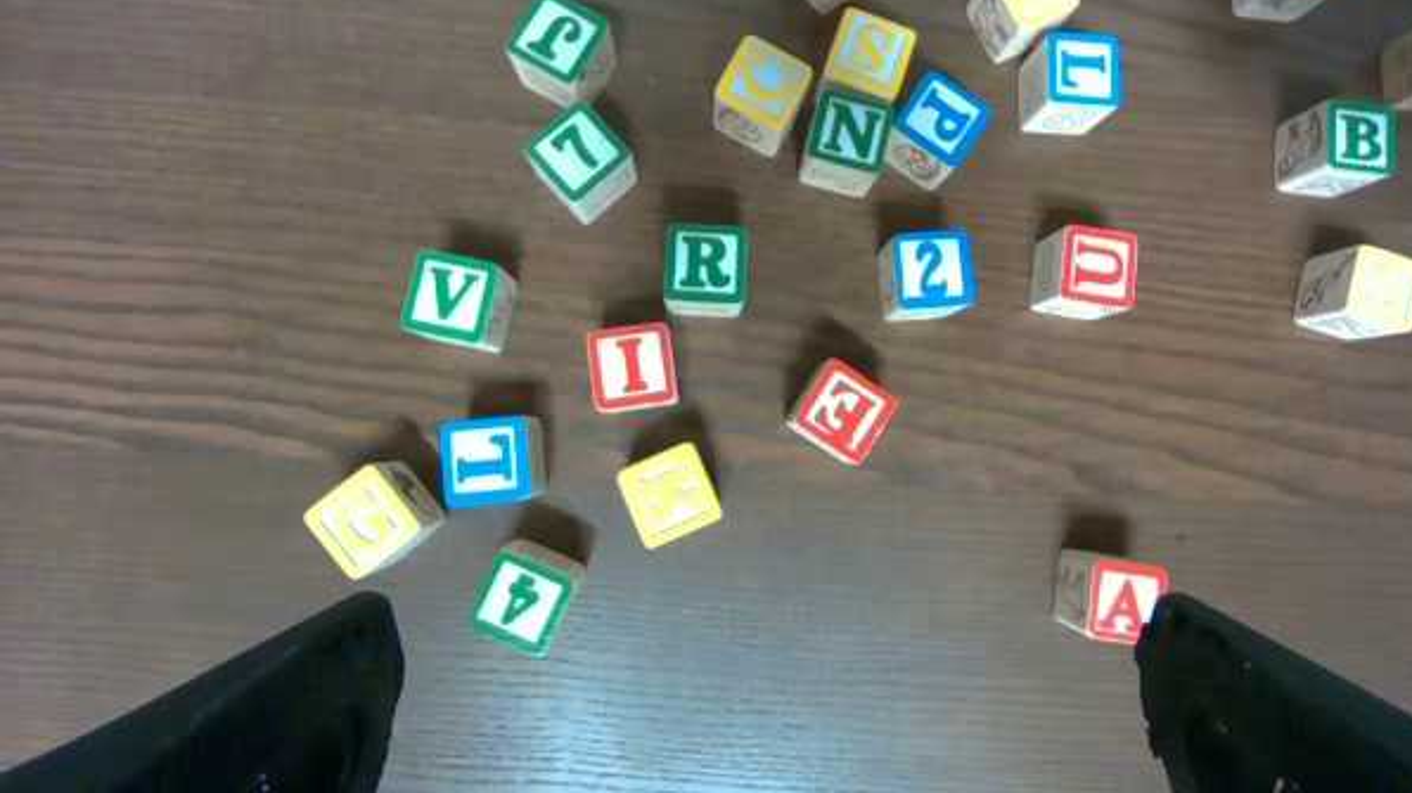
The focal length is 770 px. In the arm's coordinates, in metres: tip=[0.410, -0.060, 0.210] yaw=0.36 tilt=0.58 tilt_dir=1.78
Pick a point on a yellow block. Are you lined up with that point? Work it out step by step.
Yellow block: pixel (666, 484)
Where the gripper would land: (709, 521)
Gap right in the image ≈ -0.016 m
Gap up in the image ≈ 0.015 m
Image right, in the arm's axes = (cos(yaw), sin(yaw)) = (cos(0.36), sin(0.36)) = (0.936, 0.352)
Image up, in the arm's axes = (-sin(yaw), cos(yaw)) = (-0.352, 0.936)
Move = gap right · image right + gap up · image up = -0.016 · (0.936, 0.352) + 0.015 · (-0.352, 0.936) = (-0.020, 0.008) m
Target = tip + move = (0.410, -0.060) + (-0.020, 0.008) = (0.390, -0.052) m
Distance to move = √((-0.020)² + 0.008²) = 0.022 m
Lined up (within 0.02 m)? 0.022 ≥ 0.02, so no
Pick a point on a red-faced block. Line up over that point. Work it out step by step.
Red-faced block: pixel (844, 410)
Where the gripper would land: (709, 521)
Gap right in the image ≈ 0.049 m
Gap up in the image ≈ 0.041 m
Image right, in the arm's axes = (cos(yaw), sin(yaw)) = (cos(0.36), sin(0.36)) = (0.936, 0.352)
Image up, in the arm's axes = (-sin(yaw), cos(yaw)) = (-0.352, 0.936)
Move = gap right · image right + gap up · image up = 0.049 · (0.936, 0.352) + 0.041 · (-0.352, 0.936) = (0.031, 0.056) m
Target = tip + move = (0.410, -0.060) + (0.031, 0.056) = (0.441, -0.004) m
Distance to move = √(0.031² + 0.056²) = 0.064 m
Lined up to begin with (within 0.02 m)? 0.064 ≥ 0.02, so no
